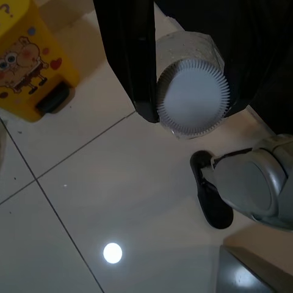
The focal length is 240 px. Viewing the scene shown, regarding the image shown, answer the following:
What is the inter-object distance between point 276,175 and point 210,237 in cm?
37.6

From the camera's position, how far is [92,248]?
573 mm

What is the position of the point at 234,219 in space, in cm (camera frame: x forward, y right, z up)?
(54.3, 20.5, -17.0)

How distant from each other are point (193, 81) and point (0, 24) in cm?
43.0

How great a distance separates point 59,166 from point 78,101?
0.570ft

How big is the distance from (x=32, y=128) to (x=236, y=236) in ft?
1.86

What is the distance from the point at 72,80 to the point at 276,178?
0.55m

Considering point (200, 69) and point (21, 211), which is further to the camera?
point (21, 211)

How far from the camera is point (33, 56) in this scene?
0.48 meters

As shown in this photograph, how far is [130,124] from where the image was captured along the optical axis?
620 mm

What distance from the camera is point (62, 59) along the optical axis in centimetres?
54.8

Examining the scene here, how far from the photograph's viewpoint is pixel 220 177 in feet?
1.13

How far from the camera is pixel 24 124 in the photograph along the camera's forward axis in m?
0.65

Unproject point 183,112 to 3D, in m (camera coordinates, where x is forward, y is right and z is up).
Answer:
(0.093, 0.015, 0.013)

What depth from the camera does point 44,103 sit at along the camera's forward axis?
608 millimetres

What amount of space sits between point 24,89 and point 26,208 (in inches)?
11.14

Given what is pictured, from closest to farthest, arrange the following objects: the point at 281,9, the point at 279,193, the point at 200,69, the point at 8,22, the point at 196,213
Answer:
the point at 281,9 < the point at 200,69 < the point at 279,193 < the point at 8,22 < the point at 196,213

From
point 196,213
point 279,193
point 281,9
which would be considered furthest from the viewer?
point 196,213

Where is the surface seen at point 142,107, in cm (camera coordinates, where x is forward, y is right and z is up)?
(8.8, -0.1, 1.4)

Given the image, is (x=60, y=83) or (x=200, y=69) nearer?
(x=200, y=69)

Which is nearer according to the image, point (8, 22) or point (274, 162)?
point (274, 162)

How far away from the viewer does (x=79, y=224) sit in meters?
0.59

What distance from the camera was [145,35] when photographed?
67mm
